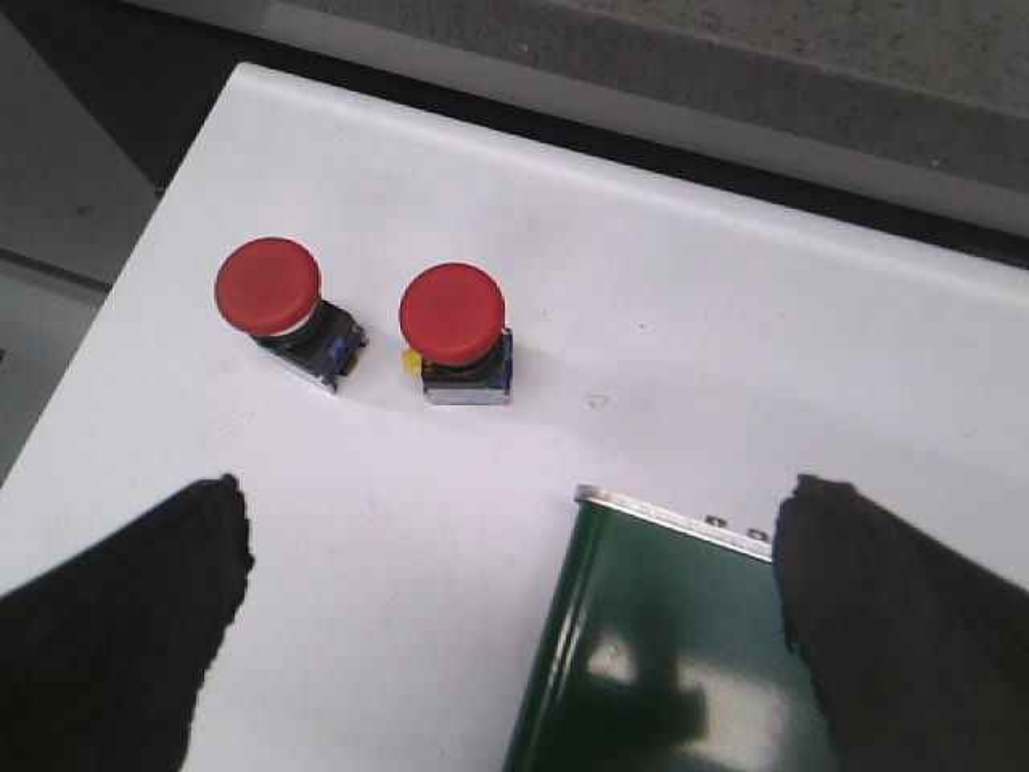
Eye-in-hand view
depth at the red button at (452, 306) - 28.0 centimeters.
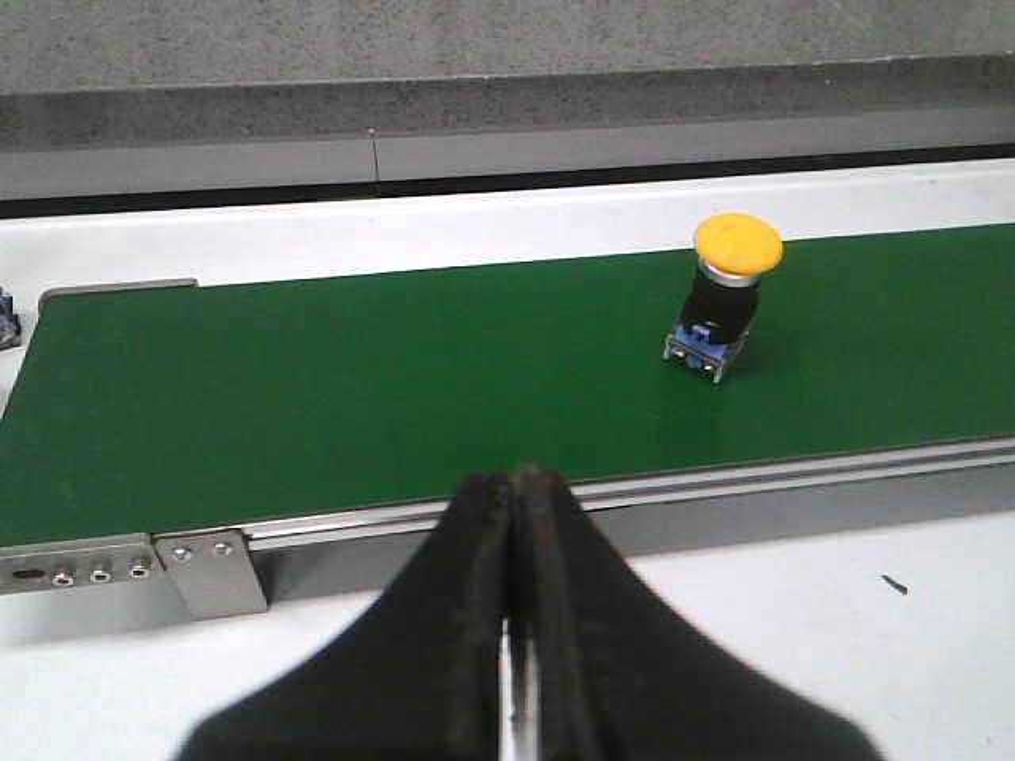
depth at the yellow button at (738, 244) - 32.6 centimeters.
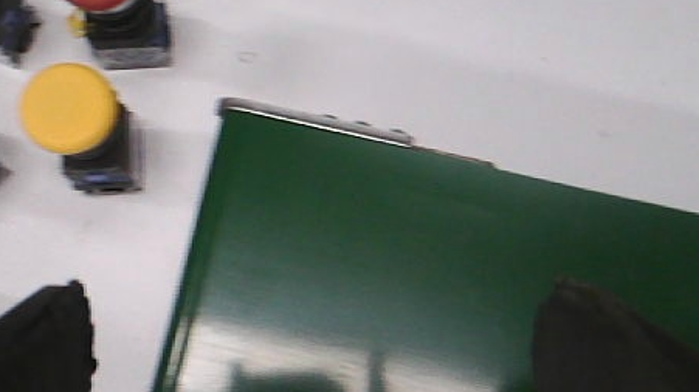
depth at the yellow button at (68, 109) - 29.8 centimeters.
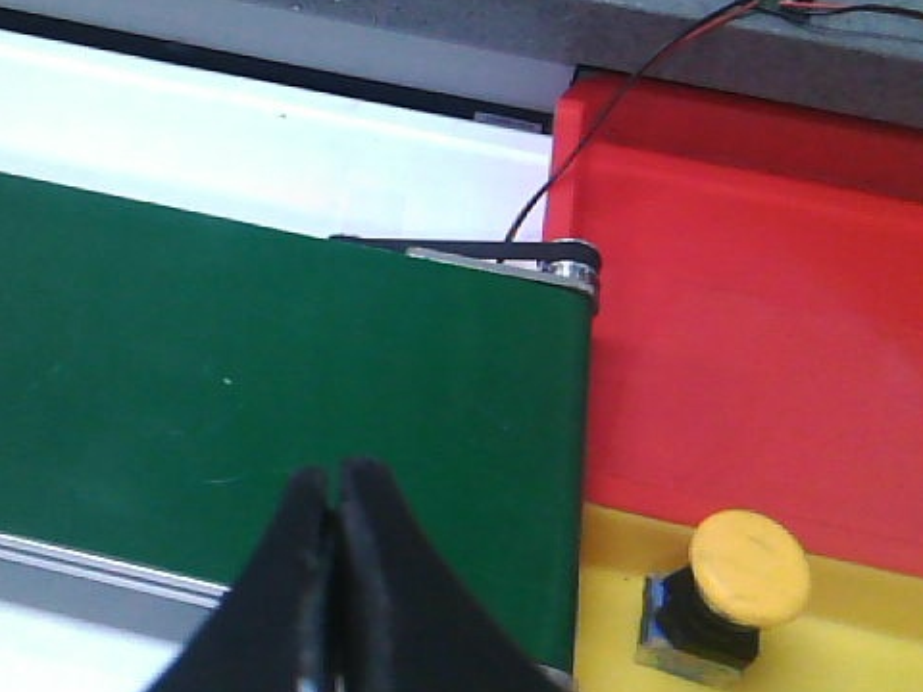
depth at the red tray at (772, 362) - 44.6 centimeters.
